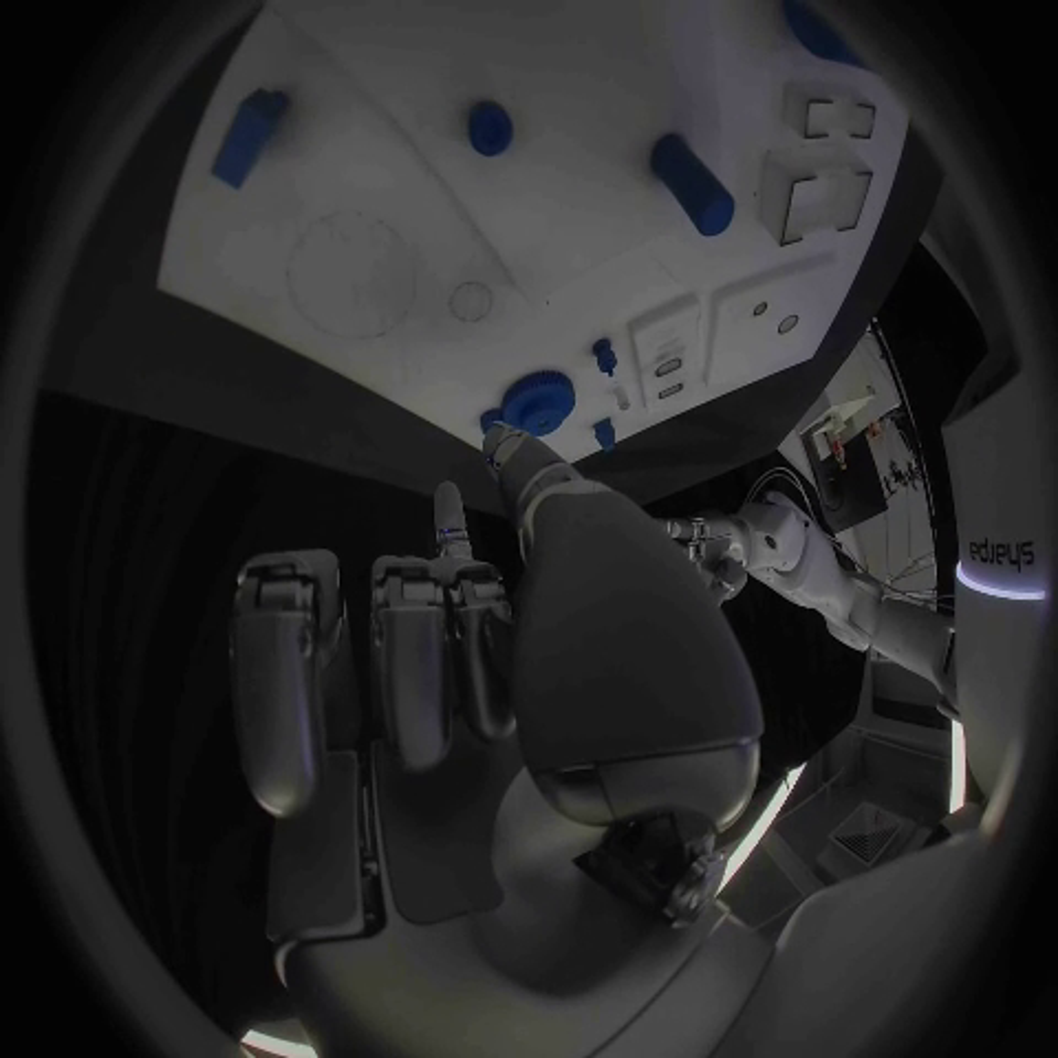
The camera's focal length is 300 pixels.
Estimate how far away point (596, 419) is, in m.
0.294
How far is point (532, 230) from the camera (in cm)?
10.3
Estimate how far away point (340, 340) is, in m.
0.137
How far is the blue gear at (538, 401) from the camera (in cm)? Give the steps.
Real size ≈ 4.9 cm
Edges: (517, 381), (561, 424)
Size in the image = √((561 − 517)² + (424 − 381)²) = 62 px
Depth = focal length × real size / size in the image = 300 × 4.9 / 62 = 23.7 cm
